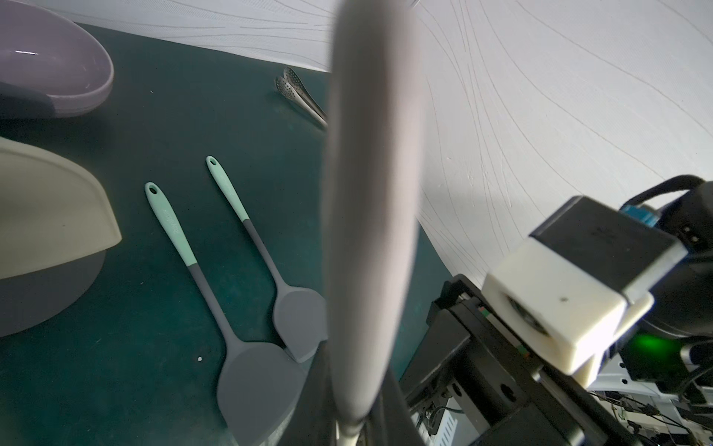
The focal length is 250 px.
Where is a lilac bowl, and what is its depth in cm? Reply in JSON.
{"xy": [55, 64], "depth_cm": 28.6}
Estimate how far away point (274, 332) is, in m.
0.354
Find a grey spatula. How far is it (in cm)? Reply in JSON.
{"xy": [261, 380], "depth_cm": 30.2}
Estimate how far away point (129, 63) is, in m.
0.371
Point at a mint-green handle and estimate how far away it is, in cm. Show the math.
Position in the image: (159, 203)
Edge pixels: (148, 182), (191, 264)
Apparent size = √((191 - 148)² + (264 - 182)²) = 93 px
Real size ≈ 11.4 cm
Depth = focal length × real size / apparent size = 250 × 11.4 / 93 = 30.6 cm
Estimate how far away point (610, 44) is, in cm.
48.2
